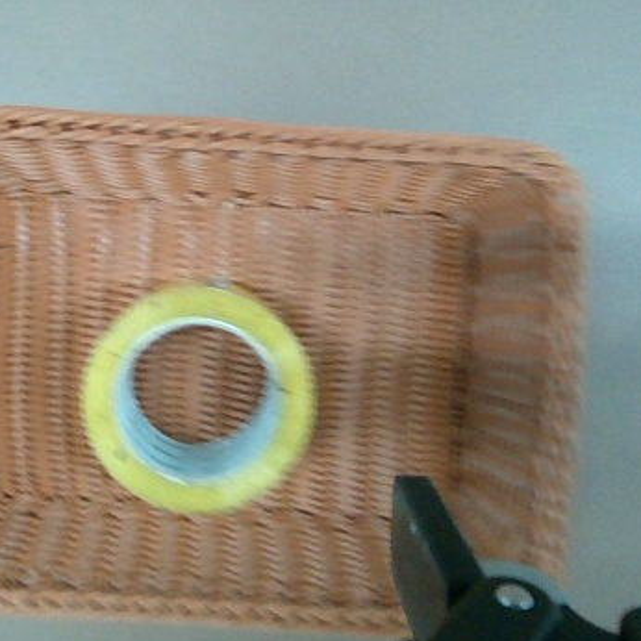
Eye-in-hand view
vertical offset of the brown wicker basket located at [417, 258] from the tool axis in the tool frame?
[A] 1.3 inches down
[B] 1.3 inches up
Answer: [B]
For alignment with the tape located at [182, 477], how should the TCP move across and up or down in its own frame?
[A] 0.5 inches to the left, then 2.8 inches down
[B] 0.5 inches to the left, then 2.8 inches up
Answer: [A]
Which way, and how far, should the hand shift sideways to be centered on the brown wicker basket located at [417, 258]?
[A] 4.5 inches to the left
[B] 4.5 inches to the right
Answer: [B]
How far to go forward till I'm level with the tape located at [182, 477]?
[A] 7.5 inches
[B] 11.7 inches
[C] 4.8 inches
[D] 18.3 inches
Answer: [A]
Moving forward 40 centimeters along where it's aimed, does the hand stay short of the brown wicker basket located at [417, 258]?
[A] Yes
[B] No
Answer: [B]
